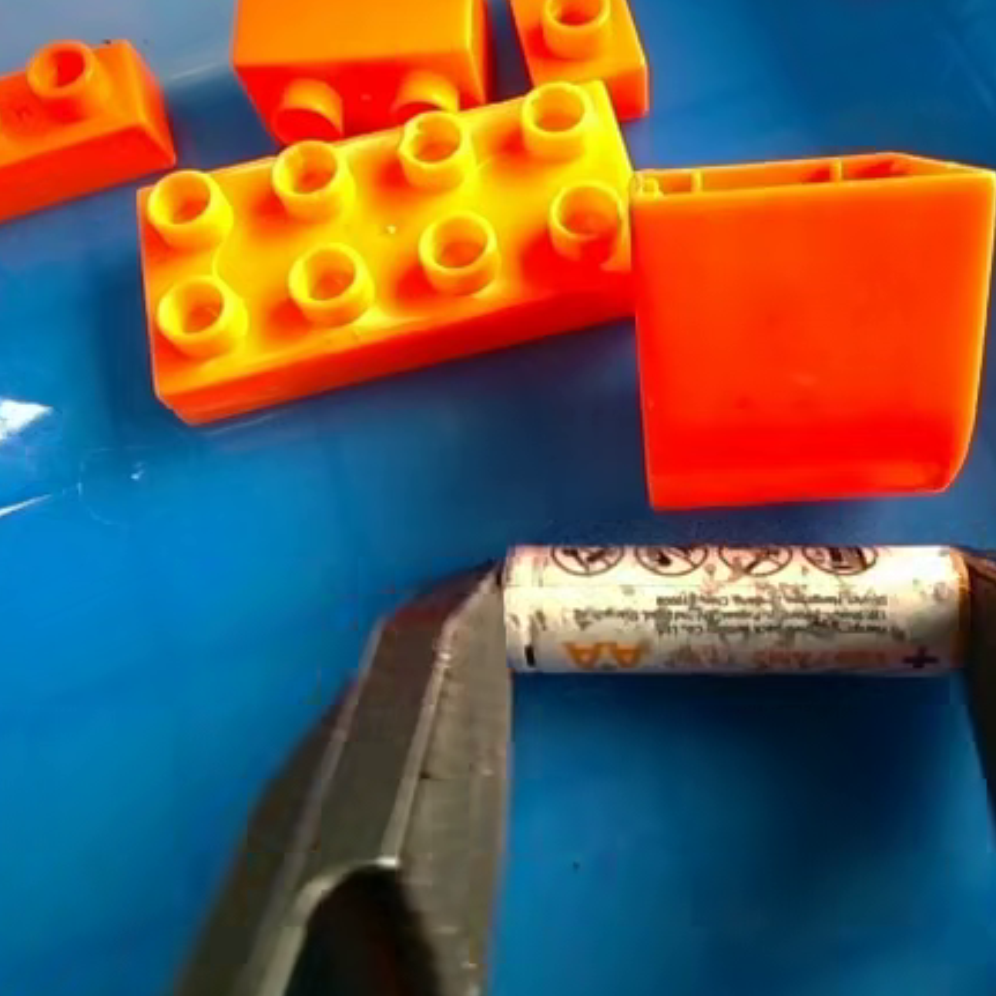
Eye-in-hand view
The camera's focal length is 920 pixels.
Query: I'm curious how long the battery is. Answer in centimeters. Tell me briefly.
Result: around 4.6 cm
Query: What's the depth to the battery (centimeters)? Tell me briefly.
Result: About 9.1 cm from the camera.
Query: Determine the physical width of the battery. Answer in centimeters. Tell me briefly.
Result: 1.3 cm
